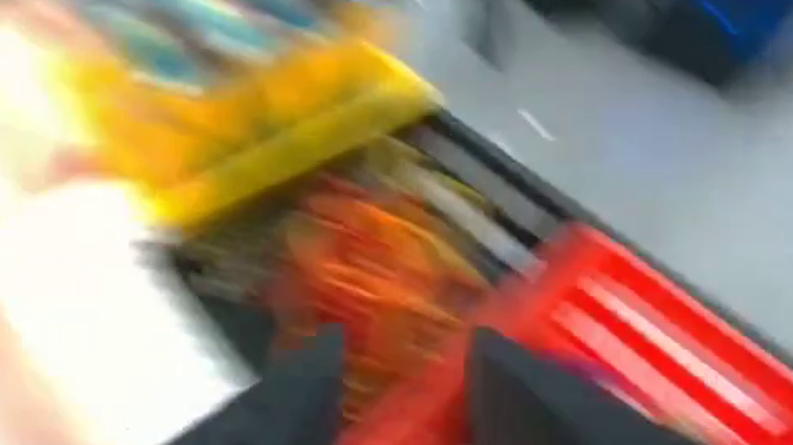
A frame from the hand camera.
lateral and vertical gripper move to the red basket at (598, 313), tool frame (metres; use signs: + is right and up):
[0.09, -0.05]
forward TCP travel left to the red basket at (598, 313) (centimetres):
12
